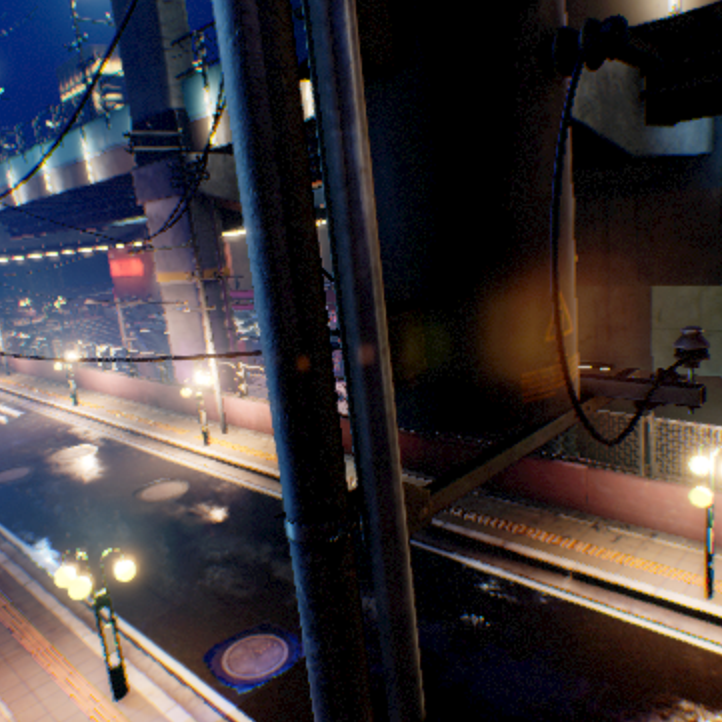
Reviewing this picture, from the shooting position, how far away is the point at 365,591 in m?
11.6

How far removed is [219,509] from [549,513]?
304 inches

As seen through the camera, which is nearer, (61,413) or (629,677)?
(629,677)

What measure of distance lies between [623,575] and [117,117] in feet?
83.1

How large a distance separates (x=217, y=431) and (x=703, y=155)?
17323 mm

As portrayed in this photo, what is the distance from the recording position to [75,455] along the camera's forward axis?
20.8 metres

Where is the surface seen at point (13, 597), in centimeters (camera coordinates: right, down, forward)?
(-676, 457, 1207)

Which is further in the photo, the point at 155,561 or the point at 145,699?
the point at 155,561

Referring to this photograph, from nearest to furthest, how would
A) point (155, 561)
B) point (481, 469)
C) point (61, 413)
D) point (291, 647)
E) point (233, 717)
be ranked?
point (481, 469)
point (233, 717)
point (291, 647)
point (155, 561)
point (61, 413)

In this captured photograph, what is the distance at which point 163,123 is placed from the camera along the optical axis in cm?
2291

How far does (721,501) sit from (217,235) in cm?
1851

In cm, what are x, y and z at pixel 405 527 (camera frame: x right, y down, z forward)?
(13, 52, 200)

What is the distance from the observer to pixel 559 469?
1334 centimetres

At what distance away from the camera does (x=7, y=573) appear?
1301 centimetres

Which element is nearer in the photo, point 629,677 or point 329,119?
point 329,119

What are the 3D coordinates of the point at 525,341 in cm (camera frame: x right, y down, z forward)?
(54, -7, 216)

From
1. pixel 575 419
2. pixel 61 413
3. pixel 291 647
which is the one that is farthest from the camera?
pixel 61 413

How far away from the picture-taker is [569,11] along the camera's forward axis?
43.9 feet

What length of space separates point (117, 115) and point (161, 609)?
21.9 m

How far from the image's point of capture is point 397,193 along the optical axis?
211cm

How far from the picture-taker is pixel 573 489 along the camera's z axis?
1323 centimetres

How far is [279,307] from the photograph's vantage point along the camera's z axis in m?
1.77

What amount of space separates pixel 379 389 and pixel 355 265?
366 millimetres
